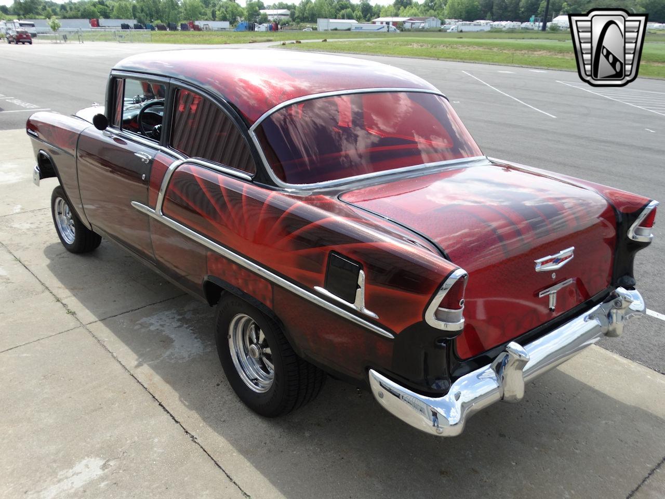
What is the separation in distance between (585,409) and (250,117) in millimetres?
2560

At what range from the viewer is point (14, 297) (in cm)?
450

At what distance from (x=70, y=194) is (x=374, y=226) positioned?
11.0 feet

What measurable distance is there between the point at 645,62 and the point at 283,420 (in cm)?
3309

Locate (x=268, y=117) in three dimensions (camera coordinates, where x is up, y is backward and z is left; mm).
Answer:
(725, -3109, 349)

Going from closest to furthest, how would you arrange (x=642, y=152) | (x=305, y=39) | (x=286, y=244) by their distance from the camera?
1. (x=286, y=244)
2. (x=642, y=152)
3. (x=305, y=39)

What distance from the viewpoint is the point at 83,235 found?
17.0 ft

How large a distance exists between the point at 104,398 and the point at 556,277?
2587mm

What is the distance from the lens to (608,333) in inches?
120

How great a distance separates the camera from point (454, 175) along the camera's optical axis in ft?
10.8

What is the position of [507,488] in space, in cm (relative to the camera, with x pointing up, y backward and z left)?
(-115, -272, -84)

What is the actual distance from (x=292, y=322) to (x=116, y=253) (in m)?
3.32

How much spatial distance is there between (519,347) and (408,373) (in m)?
0.50

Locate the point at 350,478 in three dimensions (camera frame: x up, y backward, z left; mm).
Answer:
(-1116, -2760, -90)

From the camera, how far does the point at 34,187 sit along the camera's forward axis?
24.0 feet

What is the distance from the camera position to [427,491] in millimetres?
2697

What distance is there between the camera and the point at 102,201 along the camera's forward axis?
429 cm

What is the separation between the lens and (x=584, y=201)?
9.75 feet

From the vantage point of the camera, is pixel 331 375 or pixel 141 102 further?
pixel 141 102

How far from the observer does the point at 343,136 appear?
10.5ft

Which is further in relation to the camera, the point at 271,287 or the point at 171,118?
the point at 171,118

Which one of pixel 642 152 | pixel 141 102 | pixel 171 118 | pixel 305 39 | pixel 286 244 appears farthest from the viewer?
pixel 305 39

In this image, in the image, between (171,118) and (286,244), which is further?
(171,118)
